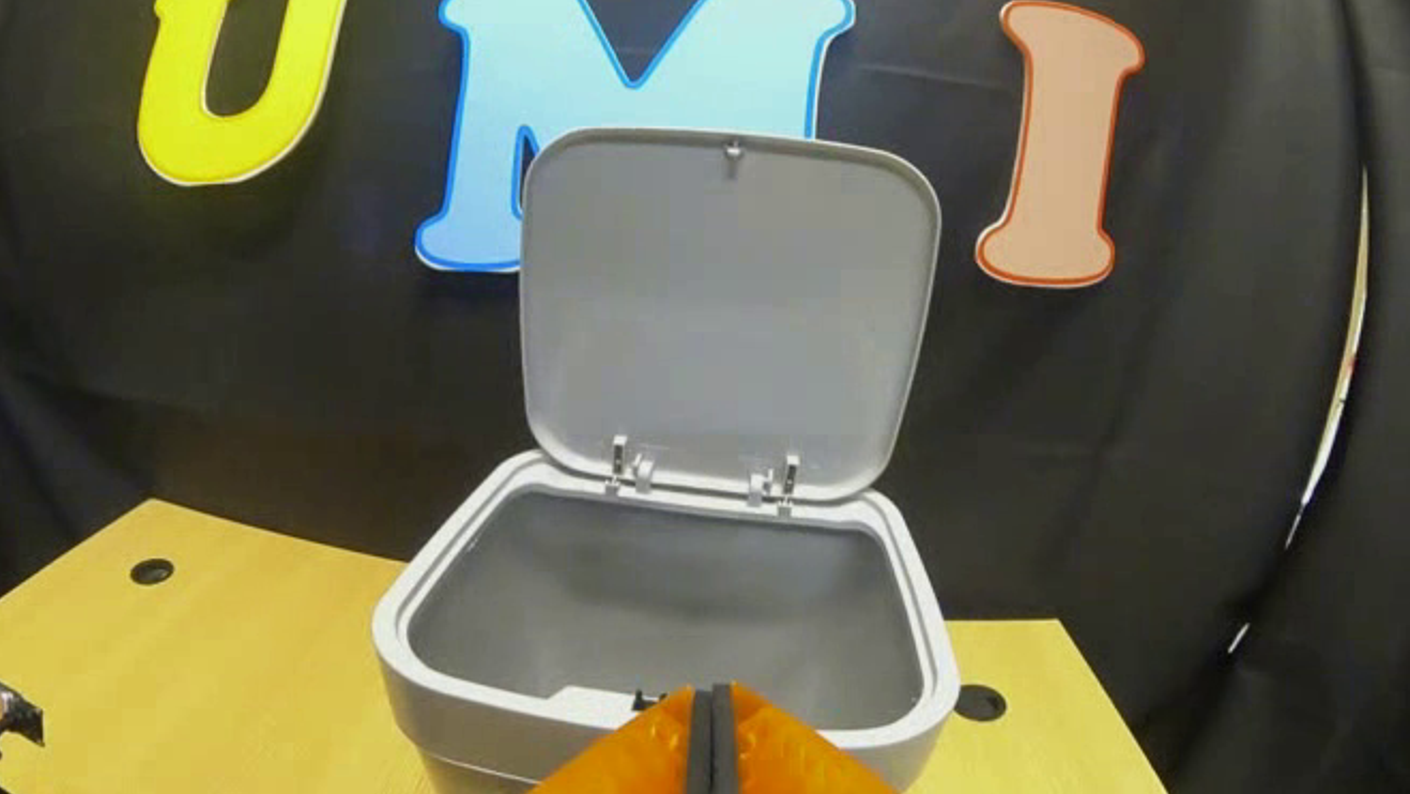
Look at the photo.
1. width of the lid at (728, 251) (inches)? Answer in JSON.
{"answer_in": 7.5}
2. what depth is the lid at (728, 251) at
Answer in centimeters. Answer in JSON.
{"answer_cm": 29.8}
